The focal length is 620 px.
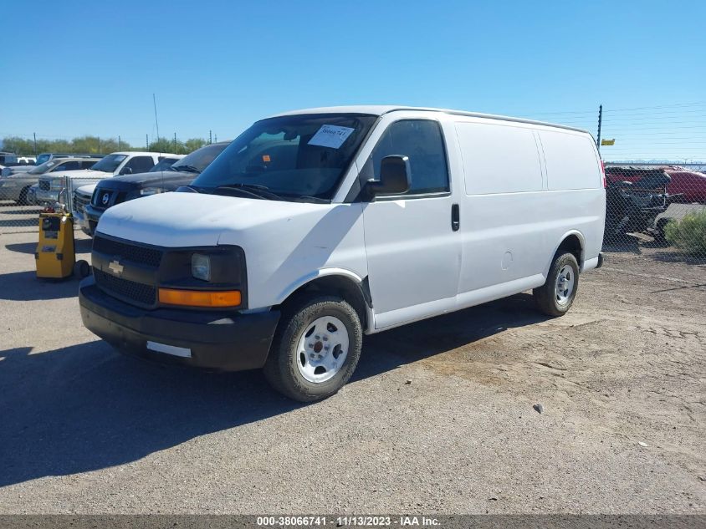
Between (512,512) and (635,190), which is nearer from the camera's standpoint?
(512,512)

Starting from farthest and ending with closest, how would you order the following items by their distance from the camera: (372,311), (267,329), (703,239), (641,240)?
1. (641,240)
2. (703,239)
3. (372,311)
4. (267,329)

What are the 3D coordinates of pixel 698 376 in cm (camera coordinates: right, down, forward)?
(306, 99, 548)

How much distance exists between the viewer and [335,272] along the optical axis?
4516mm

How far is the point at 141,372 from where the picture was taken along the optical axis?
512 cm

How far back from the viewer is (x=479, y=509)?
10.9ft

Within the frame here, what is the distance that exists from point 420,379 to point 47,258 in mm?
5904

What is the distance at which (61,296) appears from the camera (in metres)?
7.85

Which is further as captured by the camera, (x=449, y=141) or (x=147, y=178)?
(x=147, y=178)

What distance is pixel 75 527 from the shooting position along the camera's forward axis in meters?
3.08

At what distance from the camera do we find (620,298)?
846cm

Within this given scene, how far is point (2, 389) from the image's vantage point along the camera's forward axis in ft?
15.6

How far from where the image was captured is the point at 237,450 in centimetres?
389

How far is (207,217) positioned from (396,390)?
2.01 m

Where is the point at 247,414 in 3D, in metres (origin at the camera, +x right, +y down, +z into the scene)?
(-0.75, 1.07, 4.40)

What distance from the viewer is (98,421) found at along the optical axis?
13.9 ft

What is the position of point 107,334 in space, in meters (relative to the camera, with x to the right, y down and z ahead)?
(-1.80, 0.51, 4.52)

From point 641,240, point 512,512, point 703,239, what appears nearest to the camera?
point 512,512

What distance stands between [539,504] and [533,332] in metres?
3.50

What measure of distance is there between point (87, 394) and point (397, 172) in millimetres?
2894

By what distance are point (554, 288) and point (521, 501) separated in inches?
159

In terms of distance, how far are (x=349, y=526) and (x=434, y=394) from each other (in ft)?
6.12

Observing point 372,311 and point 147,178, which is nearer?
point 372,311
